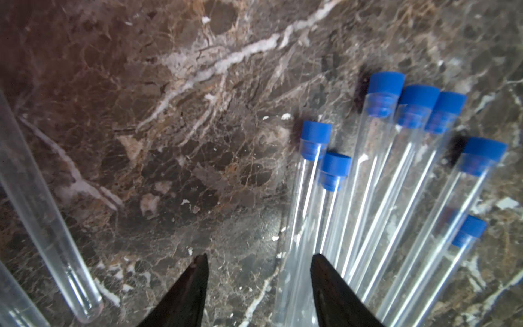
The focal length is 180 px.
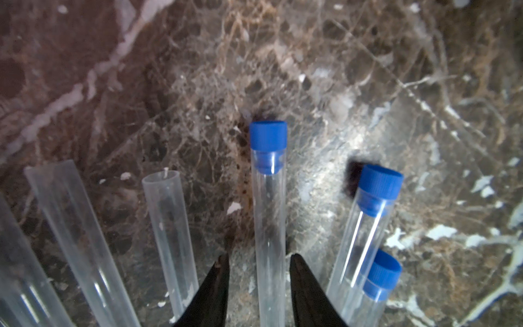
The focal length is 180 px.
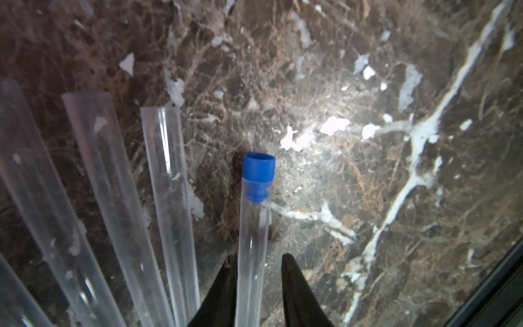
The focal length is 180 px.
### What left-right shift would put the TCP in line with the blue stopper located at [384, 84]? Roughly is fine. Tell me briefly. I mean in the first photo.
0.07 meters to the right, more or less.

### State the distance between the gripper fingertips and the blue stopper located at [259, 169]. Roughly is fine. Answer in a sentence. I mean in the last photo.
The blue stopper located at [259, 169] is 0.05 meters away.

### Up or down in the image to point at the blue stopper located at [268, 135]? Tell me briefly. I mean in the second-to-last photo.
Up, in the camera frame.

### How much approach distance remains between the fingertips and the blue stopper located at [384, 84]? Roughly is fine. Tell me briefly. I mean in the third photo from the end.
Roughly 0.04 meters ahead of the tips.

